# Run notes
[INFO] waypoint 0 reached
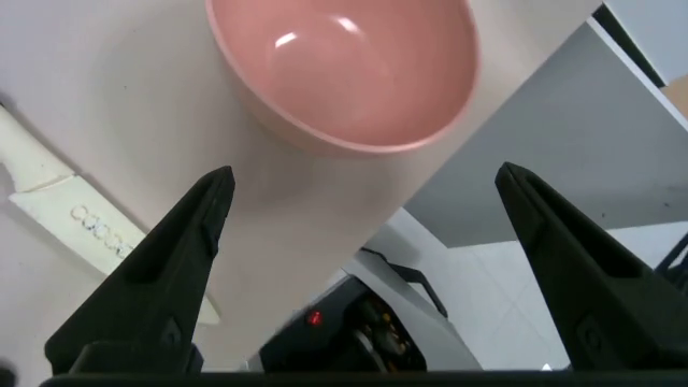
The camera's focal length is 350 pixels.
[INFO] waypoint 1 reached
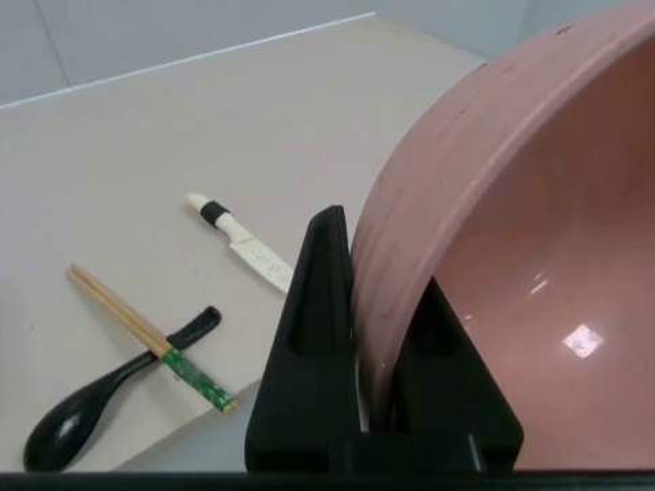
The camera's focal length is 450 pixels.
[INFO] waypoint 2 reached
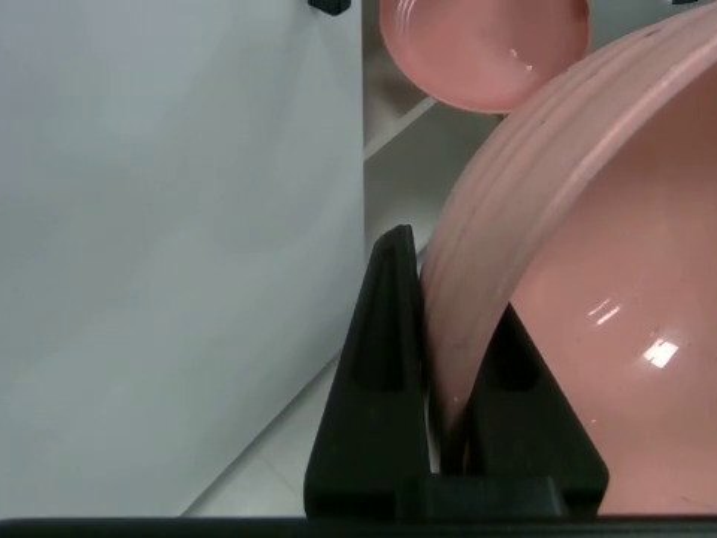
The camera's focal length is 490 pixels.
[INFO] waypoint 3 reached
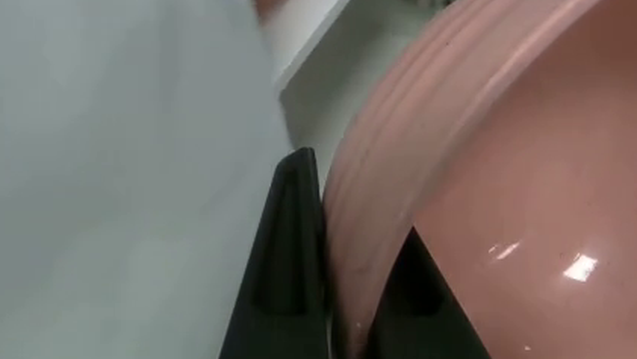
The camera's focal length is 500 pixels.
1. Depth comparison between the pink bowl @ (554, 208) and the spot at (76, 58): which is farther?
spot at (76, 58)
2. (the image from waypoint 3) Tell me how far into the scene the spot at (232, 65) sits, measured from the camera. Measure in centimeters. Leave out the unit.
30.5
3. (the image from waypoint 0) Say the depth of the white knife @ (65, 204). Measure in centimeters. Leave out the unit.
17.5
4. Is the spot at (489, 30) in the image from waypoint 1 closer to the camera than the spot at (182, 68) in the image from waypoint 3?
no
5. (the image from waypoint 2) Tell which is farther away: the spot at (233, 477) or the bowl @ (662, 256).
spot at (233, 477)
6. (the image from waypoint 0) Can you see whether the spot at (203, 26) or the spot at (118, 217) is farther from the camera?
spot at (203, 26)
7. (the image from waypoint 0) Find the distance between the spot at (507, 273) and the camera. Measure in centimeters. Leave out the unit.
120.2
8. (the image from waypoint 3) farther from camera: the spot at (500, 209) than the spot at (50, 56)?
no
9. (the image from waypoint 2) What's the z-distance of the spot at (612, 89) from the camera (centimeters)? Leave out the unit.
7.2
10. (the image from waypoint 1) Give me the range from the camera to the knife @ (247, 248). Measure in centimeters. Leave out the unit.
44.3
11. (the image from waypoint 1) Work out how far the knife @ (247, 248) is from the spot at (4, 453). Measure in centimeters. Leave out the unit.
24.5
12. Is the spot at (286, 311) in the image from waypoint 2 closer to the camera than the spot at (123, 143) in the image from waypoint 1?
yes
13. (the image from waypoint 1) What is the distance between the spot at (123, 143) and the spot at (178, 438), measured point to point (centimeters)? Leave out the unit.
43.5
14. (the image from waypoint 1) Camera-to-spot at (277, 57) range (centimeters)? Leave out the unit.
80.9
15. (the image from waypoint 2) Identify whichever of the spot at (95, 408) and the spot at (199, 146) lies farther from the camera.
spot at (95, 408)
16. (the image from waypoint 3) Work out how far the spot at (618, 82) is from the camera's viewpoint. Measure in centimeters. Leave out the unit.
13.3
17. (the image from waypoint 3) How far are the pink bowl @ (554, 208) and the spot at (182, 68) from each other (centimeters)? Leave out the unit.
19.7
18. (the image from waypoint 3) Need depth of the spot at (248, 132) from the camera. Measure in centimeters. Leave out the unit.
34.7
